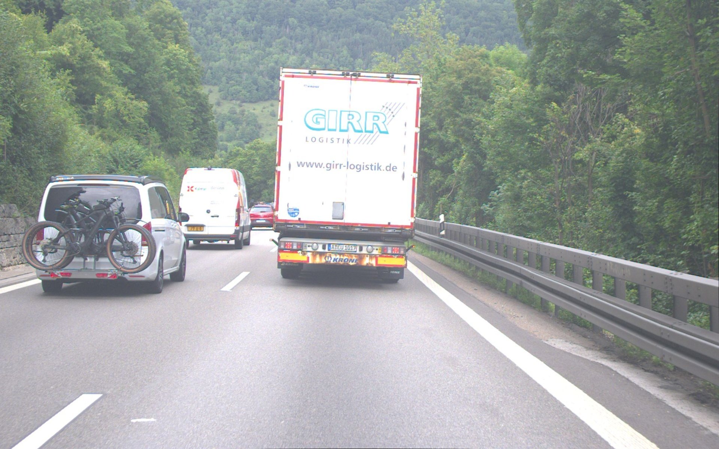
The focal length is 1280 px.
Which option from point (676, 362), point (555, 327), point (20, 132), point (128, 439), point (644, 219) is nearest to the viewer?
point (128, 439)

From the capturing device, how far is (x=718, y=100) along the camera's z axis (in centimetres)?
2439

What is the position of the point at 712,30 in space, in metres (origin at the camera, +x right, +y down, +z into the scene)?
(6.79, -3.60, 24.51)

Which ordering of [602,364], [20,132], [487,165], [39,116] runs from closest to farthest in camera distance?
[602,364] < [20,132] < [39,116] < [487,165]

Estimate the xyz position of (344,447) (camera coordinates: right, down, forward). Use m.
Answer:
(-0.08, 1.40, 7.92)

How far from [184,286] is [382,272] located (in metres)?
3.86

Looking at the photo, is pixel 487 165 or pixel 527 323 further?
pixel 487 165

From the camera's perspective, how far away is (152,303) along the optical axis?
18821 millimetres

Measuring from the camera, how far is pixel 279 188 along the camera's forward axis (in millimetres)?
22357

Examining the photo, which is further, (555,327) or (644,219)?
(644,219)

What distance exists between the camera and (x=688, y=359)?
10.6 metres

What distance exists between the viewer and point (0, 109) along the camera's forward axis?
25.4m

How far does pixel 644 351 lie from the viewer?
1356 cm

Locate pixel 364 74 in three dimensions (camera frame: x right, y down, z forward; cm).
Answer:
(14, -252, 2240)

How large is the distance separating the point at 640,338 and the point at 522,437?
4.40 metres

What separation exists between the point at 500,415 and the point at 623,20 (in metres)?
23.9

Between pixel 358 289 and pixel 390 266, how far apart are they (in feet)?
2.42

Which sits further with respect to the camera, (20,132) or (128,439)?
(20,132)

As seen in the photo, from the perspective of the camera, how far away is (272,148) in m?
22.2

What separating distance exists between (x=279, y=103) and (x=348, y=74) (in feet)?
4.24

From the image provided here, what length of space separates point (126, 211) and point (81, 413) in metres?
10.2

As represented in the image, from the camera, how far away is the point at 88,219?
18.6 meters

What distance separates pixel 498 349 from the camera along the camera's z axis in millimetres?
14082
